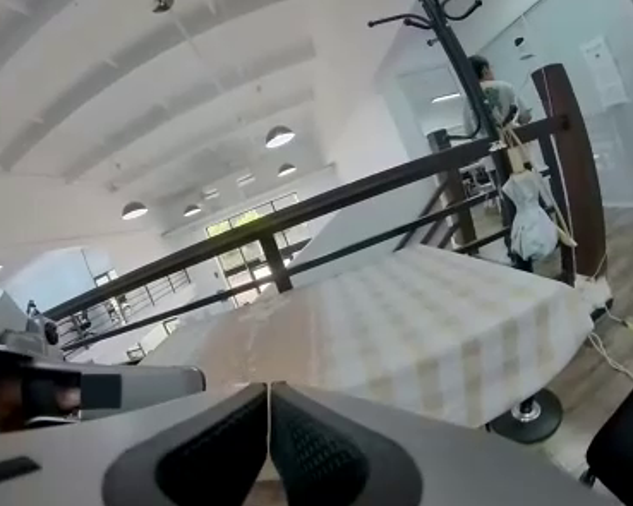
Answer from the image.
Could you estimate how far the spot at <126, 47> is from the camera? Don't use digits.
two hundred seven centimetres
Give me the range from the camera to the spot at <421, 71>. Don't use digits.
three hundred thirteen centimetres
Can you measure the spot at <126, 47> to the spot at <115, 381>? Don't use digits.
three hundred eighty-two centimetres
